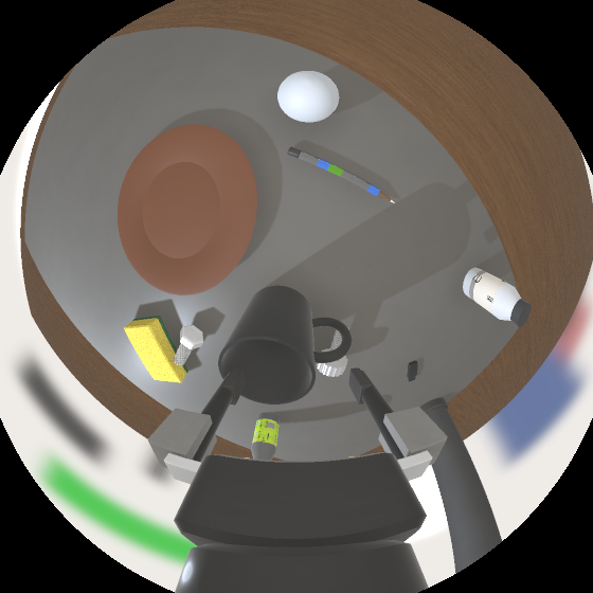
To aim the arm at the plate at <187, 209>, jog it 123 mm to the left and 161 mm up.
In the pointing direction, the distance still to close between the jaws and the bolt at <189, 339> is 82 mm.
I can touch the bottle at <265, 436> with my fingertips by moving 53 mm to the left, 184 mm down and 116 mm forward.
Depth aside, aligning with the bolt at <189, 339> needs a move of 140 mm to the left and 3 mm up.
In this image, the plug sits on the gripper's right.
